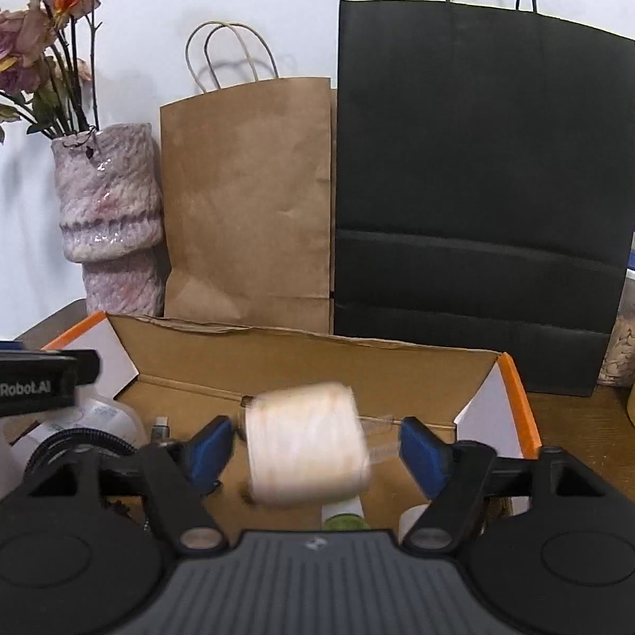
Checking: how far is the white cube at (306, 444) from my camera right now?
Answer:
Looks like 122mm.
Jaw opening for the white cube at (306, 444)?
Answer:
39mm wide.
